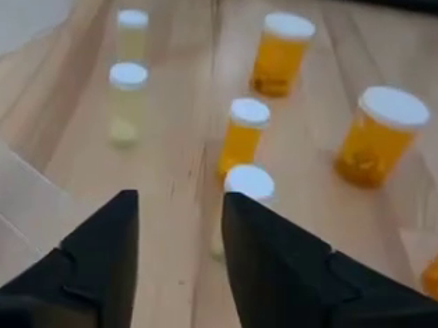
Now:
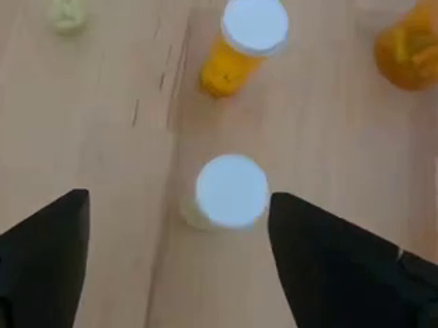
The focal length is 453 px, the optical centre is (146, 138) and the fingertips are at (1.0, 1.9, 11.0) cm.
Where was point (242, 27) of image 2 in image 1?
[242, 111]
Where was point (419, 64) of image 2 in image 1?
[366, 169]
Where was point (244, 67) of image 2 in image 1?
[248, 136]
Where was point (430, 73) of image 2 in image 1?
[374, 171]
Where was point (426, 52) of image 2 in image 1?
[368, 163]
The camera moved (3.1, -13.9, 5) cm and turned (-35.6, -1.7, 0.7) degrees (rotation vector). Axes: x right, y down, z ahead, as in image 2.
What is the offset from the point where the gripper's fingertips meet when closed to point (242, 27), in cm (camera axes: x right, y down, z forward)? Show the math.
Match in image 1: (242, 111)
Lens distortion: small
With the camera's turn undone = (242, 111) rotated by (35.6, 1.7, -0.7) degrees = (284, -233)
Disparity in y = -233 - 27 = -260 px
Pixels from centre = -233 - 138 = -371 px
Depth = (focal length · move down - pixels from centre · move ahead) / disparity = (453 · (-13.9) - (-371) · 5) / (-260) = (-6296.7 - (-1855)) / (-260) = -4441.7 / (-260) = 17.1 cm
Right of the camera = (x - centre x) · depth / focal length = (242 - 146) · 17.1 / 453 = 3.6 cm
Down from the camera = (y - centre y) · depth / focal length = (27 - 138) · 17.1 / 453 = -4.2 cm
Offset = (right, down, depth) - fingertips = (3.6, -4.2, 17.1) - (1.0, 1.9, 11.0) = (2.6, -6.1, 6.1) cm
Would closing now pinch that exact spot? no
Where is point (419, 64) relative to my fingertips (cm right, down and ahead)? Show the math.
Match in image 1: (366, 169)
Lens distortion: small
With the camera's turn undone = (366, 169) rotated by (35.6, 1.7, -0.7) degrees = (422, -148)
Disparity in y = -148 - 64 = -212 px
Pixels from centre = -148 - 138 = -286 px
Depth = (focal length · move down - pixels from centre · move ahead) / disparity = (453 · (-13.9) - (-286) · 5) / (-212) = (-6296.7 - (-1430)) / (-212) = -4866.7 / (-212) = 23.0 cm
Right of the camera = (x - centre x) · depth / focal length = (419 - 146) · 23.0 / 453 = 13.9 cm
Down from the camera = (y - centre y) · depth / focal length = (64 - 138) · 23.0 / 453 = -3.8 cm
Offset = (right, down, depth) - fingertips = (13.9, -3.8, 23.0) - (1.0, 1.9, 11.0) = (12.9, -5.7, 12.0) cm
Would closing now pinch that exact spot? no
